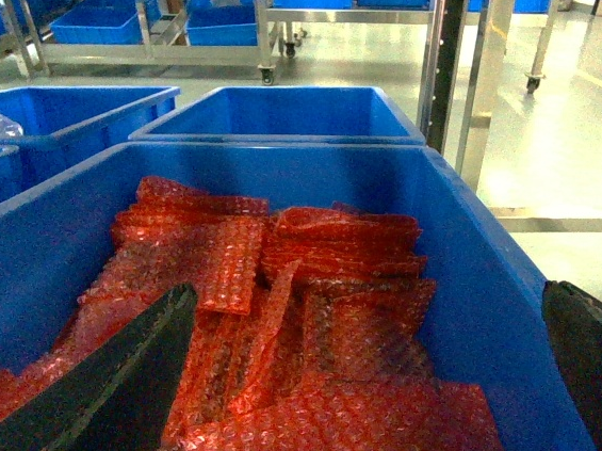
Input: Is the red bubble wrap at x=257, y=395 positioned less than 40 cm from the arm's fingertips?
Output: Yes.
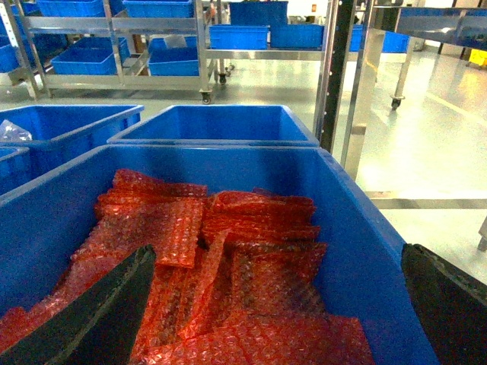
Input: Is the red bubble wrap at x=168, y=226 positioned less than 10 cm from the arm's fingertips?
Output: No.
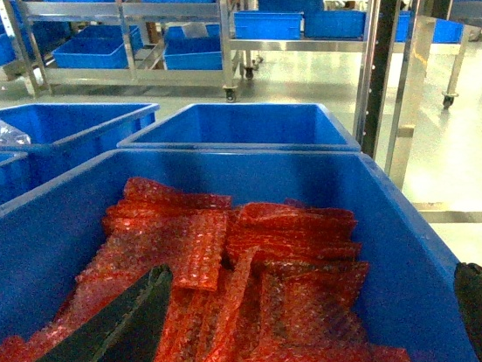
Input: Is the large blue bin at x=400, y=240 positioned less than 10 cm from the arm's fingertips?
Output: No.
